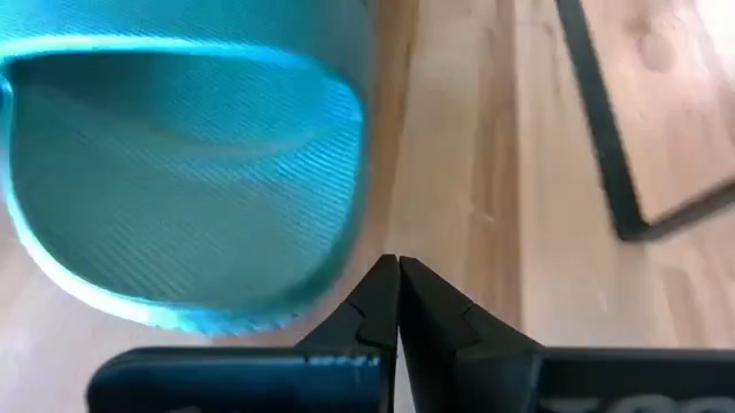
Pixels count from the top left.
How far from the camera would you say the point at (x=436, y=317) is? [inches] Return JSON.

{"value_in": 2.7}

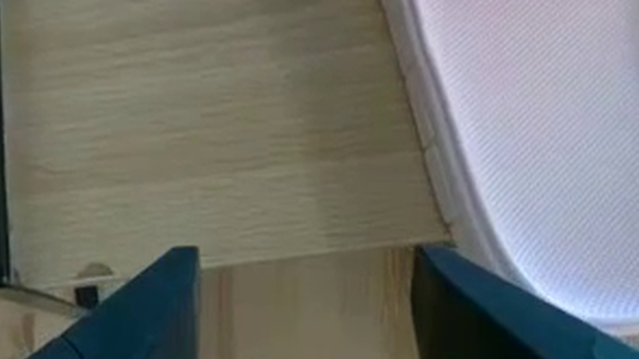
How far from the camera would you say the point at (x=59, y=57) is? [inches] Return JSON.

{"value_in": 8.3}

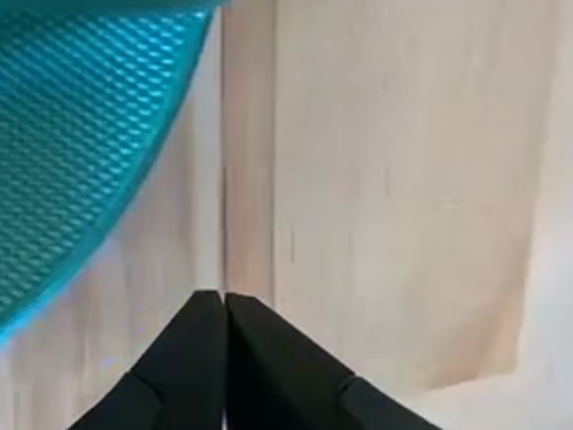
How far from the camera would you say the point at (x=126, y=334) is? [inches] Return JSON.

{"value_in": 5.2}

